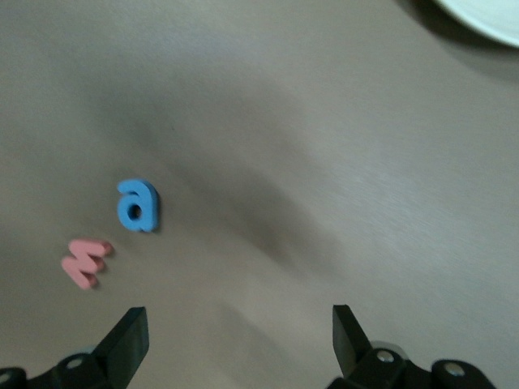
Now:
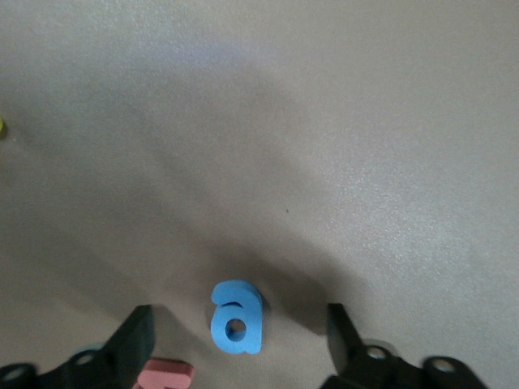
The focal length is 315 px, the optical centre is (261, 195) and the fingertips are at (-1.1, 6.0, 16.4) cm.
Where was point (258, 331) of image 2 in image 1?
[150, 215]
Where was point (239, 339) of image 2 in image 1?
[137, 219]
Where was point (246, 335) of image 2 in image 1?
[142, 217]
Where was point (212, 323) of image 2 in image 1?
[117, 206]
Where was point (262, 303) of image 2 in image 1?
[155, 195]
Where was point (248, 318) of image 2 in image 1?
[143, 204]
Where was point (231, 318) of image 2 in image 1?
[131, 204]
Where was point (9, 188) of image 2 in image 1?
out of view
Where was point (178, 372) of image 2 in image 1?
[96, 242]
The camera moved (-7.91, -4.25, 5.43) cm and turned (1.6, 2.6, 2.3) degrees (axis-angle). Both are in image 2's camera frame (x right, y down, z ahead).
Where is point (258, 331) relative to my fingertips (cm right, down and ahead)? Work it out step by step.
Match in image 1: (150, 215)
Lens distortion: small
With the camera's turn undone = (150, 215) rotated by (-1.6, -2.6, -2.3) degrees = (134, 229)
Shift in x = 134 - 258 = -124 px
Pixels from centre = 134 - 261 = -127 px
Depth = (focal length * move right - pixels from centre * move ahead) / shift = (315 * (-7.91) - (-127) * 5.43) / (-124) = (-2491.65 - (-689.61)) / (-124) = -1802.04 / (-124) = 14.5 cm
Right of the camera = (x - centre x) * depth / focal length = (258 - 261) * 14.5 / 315 = -0.1 cm
Down from the camera = (y - centre y) * depth / focal length = (331 - 195) * 14.5 / 315 = 6.3 cm
From the fingertips = (right, down, depth) - fingertips = (-0.1, 6.3, 14.5) - (-1.1, 6.0, 16.4) = (1.0, 0.3, -1.9) cm
Is that point where the fingertips would close? yes
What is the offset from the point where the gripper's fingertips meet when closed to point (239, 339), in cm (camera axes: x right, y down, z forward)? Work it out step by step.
Match in image 1: (137, 219)
Lens distortion: small
With the camera's turn undone = (137, 219) rotated by (-1.6, -2.6, -2.3) degrees = (121, 234)
Shift in x = 121 - 239 = -118 px
Pixels from centre = 121 - 261 = -140 px
Depth = (focal length * move right - pixels from centre * move ahead) / shift = (315 * (-7.91) - (-140) * 5.43) / (-118) = (-2491.65 - (-760.2)) / (-118) = -1731.45 / (-118) = 14.7 cm
Right of the camera = (x - centre x) * depth / focal length = (239 - 261) * 14.7 / 315 = -1.0 cm
Down from the camera = (y - centre y) * depth / focal length = (339 - 195) * 14.7 / 315 = 6.7 cm
From the fingertips = (right, down, depth) - fingertips = (-1.0, 6.7, 14.7) - (-1.1, 6.0, 16.4) = (0.1, 0.7, -1.7) cm
Is that point where the fingertips would close? yes
